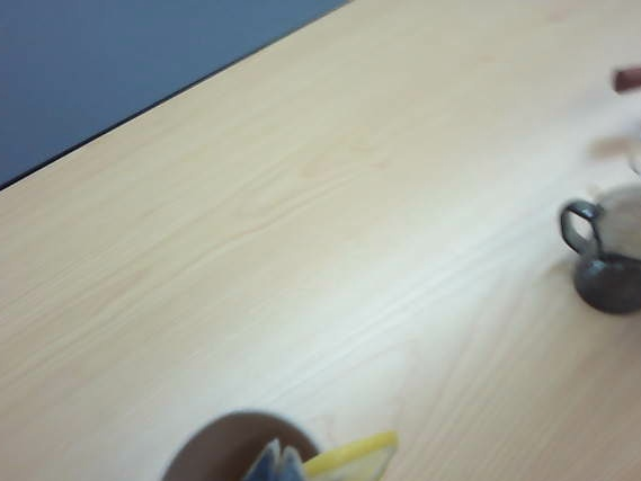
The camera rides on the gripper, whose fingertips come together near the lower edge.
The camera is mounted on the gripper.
> Ignoring left-right and up-down, how far ahead of the fingers along the approach axis is the cup seen at [626, 259]? Roughly is fine.
18 cm
> how far is the lemon slice off the gripper centerline, left or right? Roughly is fine.
2 cm to the right
> left/right distance from the fingertips to the cup seen at [626, 259]
Roughly is fine.
17 cm to the right
> Along the line the hand is pointing, how far ahead of the fingertips does the lemon slice lie? Roughly is fine.
7 cm
